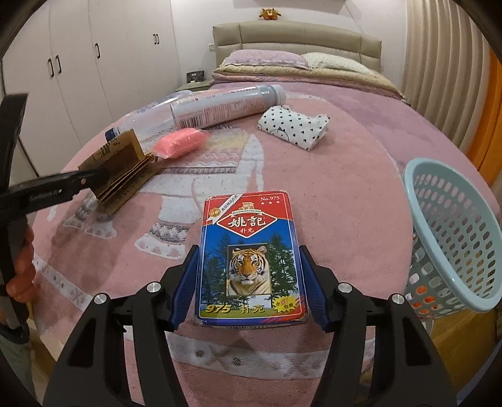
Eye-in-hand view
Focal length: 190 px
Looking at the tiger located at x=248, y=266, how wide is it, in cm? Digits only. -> 2.2
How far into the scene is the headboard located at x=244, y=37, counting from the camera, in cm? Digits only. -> 141.4
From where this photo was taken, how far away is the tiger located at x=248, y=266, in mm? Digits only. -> 103
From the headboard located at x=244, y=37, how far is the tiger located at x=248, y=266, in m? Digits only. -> 2.157
